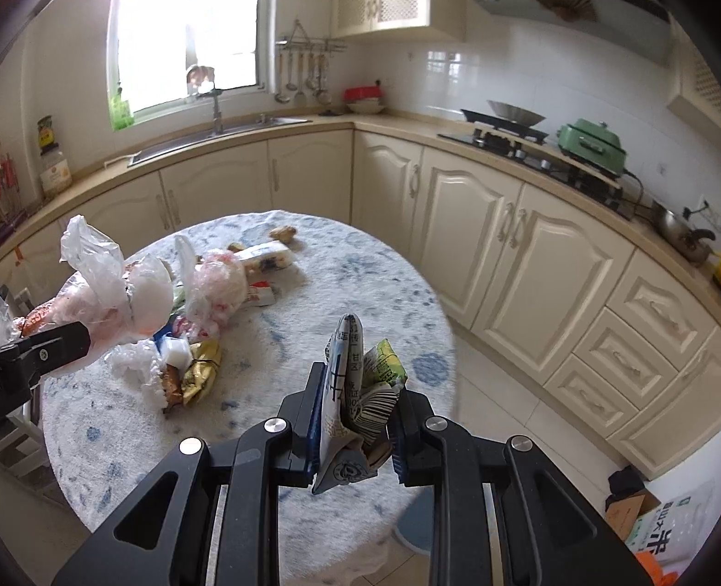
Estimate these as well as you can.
- Estimate depth: the surface at (399, 101). Tell me briefly.
- Close to 58.5 inches.
- Camera-to-surface at (313, 204) range? Tell me briefly.
- Close to 49.1 inches.
- 20 inches: is the surface at (475, 256) farther than that from the camera?
- Yes
